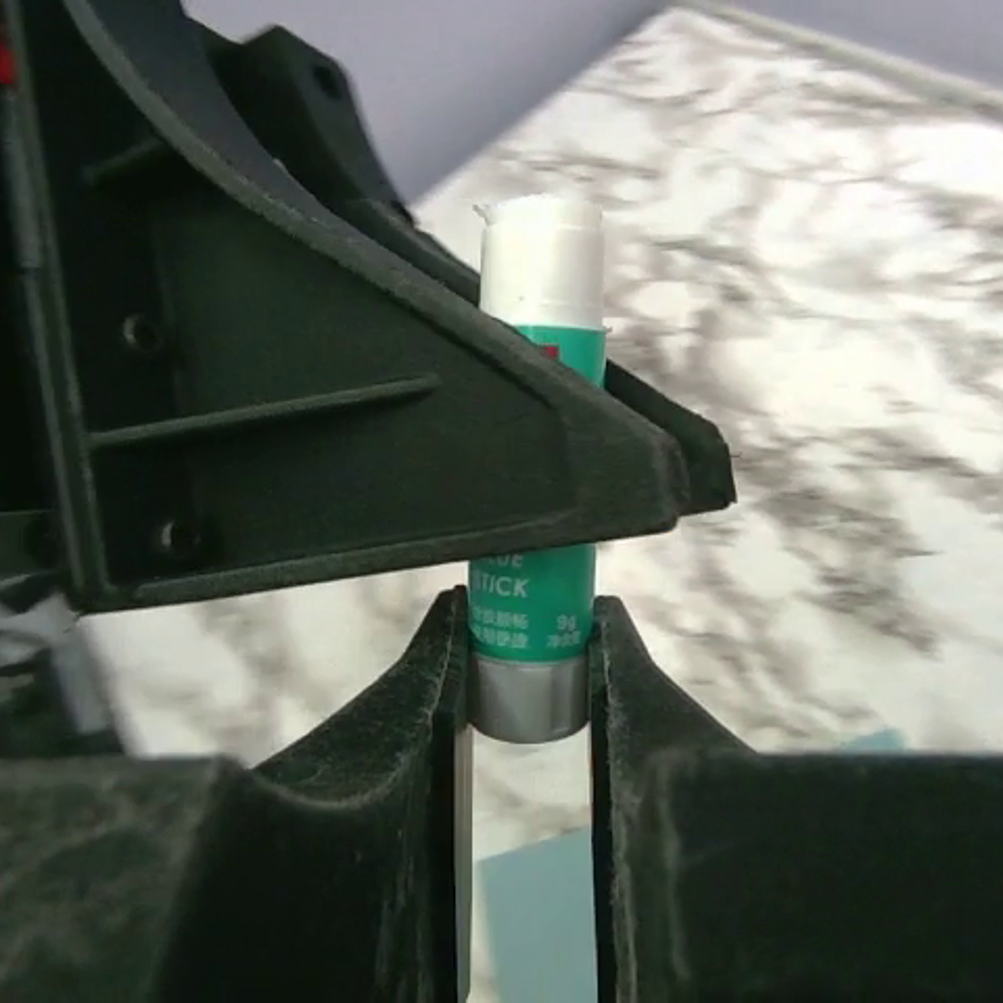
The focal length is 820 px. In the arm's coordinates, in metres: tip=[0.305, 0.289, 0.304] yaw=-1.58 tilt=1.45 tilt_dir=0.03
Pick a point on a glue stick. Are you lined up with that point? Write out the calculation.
Glue stick: pixel (542, 260)
Where the gripper would land if lowered vertically: (546, 614)
Error right in the image ≈ 0.018 m
Error up in the image ≈ 0.024 m
Image right, in the arm's axes = (cos(yaw), sin(yaw)) = (cos(-1.58), sin(-1.58)) = (-0.009, -1.000)
Image up, in the arm's axes = (-sin(yaw), cos(yaw)) = (1.000, -0.009)
Move = error right × image right + error up × image up = 0.018 × (-0.009, -1.000) + 0.024 × (1.000, -0.009) = (0.024, -0.018) m
New position = tip + move = (0.305, 0.289) + (0.024, -0.018) = (0.329, 0.271) m
Length of the move = √(0.024² + (-0.018)²) = 0.030 m
Lined up (within 0.02 m)? 0.030 ≥ 0.02, so no
